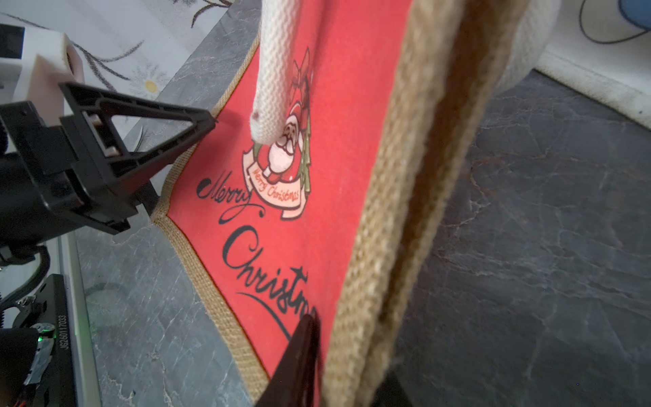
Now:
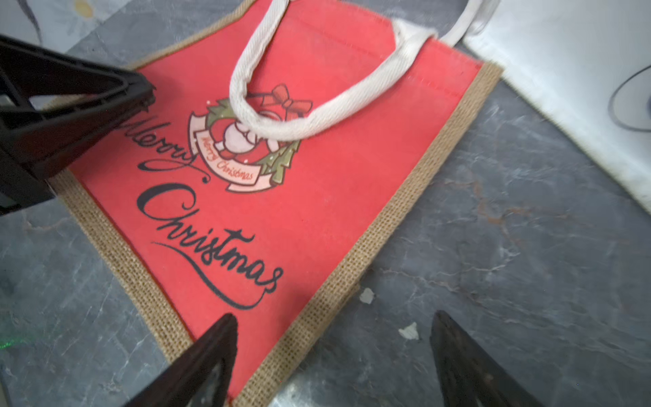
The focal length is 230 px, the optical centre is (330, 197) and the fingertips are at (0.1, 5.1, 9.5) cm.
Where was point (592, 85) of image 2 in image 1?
[556, 11]
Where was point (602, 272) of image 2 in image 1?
[593, 208]
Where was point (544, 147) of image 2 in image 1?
[516, 91]
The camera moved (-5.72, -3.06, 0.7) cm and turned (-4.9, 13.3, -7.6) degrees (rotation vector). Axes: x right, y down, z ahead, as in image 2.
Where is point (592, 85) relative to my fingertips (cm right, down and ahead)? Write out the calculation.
Match in image 1: (556, 11)
Lens distortion: small
With the camera's turn undone = (556, 11) rotated by (4.9, -13.3, 7.6) degrees = (498, 40)
Shift in x = 498 - 592 = -94 px
Pixels from centre = 498 - 330 = 168 px
Depth = (focal length * move right - pixels from centre * move ahead) / shift = (230 * (-5.72) - 168 * 0.7) / (-94) = (-1315.6 - 117.6) / (-94) = -1433.2 / (-94) = 15.2 cm
Right of the camera ~ 17.5 cm
Down from the camera ~ -7.0 cm
Offset = (right, down, depth) - fingertips = (17.5, -7.0, 15.2) - (0.1, 5.1, 9.5) = (17.4, -12.1, 5.7) cm
Between the fingers? no
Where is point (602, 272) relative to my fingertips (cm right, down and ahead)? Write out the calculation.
Match in image 1: (593, 208)
Lens distortion: small
With the camera's turn undone = (593, 208) rotated by (4.9, -13.3, 7.6) degrees = (492, 213)
Shift in x = 492 - 602 = -110 px
Pixels from centre = 492 - 330 = 162 px
Depth = (focal length * move right - pixels from centre * move ahead) / shift = (230 * (-5.72) - 162 * 0.7) / (-110) = (-1315.6 - 113.4) / (-110) = -1429 / (-110) = 13.0 cm
Right of the camera ~ 15.4 cm
Down from the camera ~ 4.0 cm
Offset = (right, down, depth) - fingertips = (15.4, 4.0, 13.0) - (0.1, 5.1, 9.5) = (15.3, -1.1, 3.5) cm
Between the fingers? no
